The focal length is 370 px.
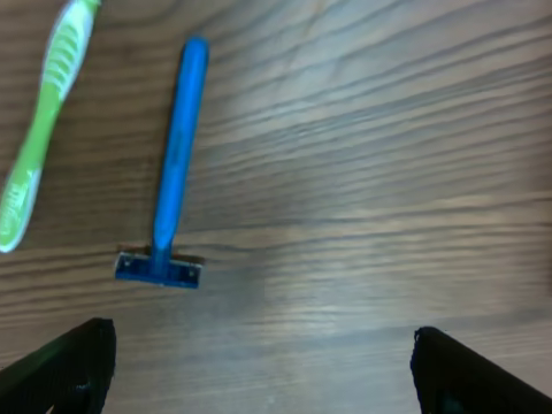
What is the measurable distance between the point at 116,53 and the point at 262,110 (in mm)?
69

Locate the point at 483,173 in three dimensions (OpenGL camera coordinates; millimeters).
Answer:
(108, 18, -197)

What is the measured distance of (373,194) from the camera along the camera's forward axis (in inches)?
7.60

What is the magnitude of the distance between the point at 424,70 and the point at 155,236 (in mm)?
149

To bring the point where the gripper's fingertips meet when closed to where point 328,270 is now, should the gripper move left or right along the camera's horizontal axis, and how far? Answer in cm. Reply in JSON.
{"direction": "right", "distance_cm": 3.3}

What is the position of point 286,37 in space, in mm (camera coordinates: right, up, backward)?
(5, 76, -167)

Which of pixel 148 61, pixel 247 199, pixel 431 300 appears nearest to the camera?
pixel 148 61

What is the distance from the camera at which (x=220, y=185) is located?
0.598ft

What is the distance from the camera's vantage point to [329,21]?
0.167 m

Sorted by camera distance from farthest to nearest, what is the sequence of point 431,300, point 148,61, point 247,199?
point 431,300
point 247,199
point 148,61

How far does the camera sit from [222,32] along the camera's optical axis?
0.163 metres

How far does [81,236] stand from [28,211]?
2.6 centimetres

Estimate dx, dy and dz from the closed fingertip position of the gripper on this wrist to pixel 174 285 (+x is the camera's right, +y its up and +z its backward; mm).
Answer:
(-46, -5, -87)

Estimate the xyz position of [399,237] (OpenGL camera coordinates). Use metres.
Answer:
(0.066, -0.016, -0.202)

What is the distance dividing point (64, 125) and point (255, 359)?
0.517 ft

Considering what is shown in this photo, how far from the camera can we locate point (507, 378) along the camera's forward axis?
0.218ft

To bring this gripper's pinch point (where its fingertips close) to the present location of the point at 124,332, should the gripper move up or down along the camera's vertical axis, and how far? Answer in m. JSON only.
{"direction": "down", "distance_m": 0.034}

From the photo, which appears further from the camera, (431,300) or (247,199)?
(431,300)

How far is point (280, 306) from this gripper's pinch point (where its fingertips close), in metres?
0.112

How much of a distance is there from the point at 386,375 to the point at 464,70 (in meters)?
0.176

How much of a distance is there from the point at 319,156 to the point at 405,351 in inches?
5.14

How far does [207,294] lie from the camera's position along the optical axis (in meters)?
0.198

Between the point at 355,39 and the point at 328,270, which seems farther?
the point at 328,270

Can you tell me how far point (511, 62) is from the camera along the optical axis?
0.182 meters

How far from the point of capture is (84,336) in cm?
7.9

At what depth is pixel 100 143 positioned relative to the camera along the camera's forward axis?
0.169 metres
